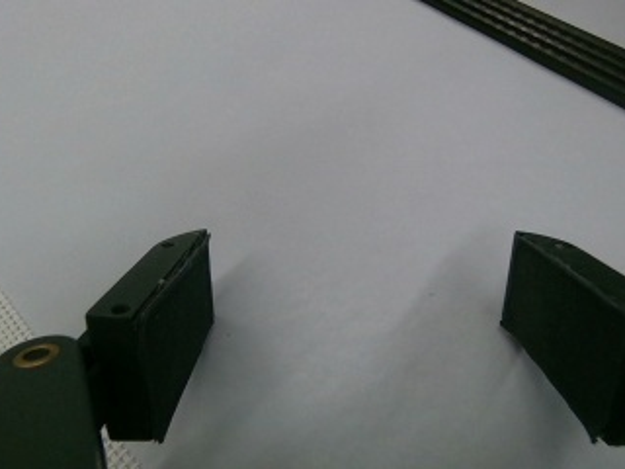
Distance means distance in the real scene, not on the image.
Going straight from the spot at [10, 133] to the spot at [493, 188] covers 14.9 centimetres.
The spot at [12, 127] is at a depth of 13.6 centimetres.
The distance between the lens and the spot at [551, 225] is 11.4 centimetres.
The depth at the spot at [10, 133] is 13.5 centimetres.
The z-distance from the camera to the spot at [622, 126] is 13.0 centimetres.
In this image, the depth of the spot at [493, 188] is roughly 12.0 centimetres.
